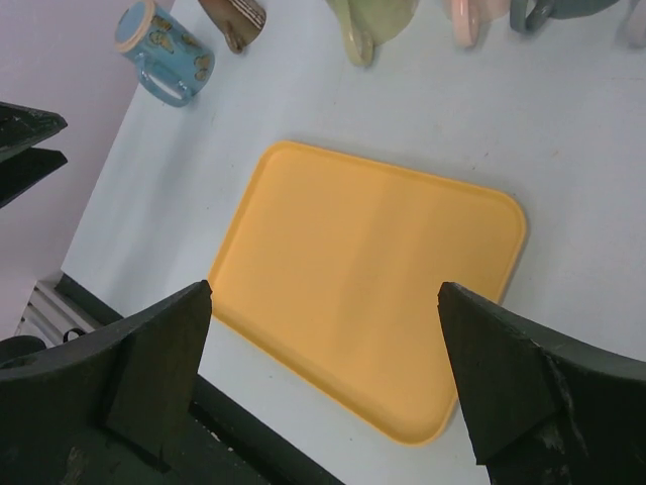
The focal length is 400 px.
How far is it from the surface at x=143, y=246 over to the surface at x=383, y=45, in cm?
42.4 cm
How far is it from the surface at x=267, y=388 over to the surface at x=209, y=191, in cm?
27.1 cm
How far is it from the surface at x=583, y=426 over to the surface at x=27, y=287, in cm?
86.7 cm
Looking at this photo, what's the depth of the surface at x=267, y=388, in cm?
40.3 cm
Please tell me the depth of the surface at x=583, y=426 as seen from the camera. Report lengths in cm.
6.6 cm
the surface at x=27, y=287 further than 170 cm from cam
no
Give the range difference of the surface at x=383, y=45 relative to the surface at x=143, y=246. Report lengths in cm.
-13.9 cm
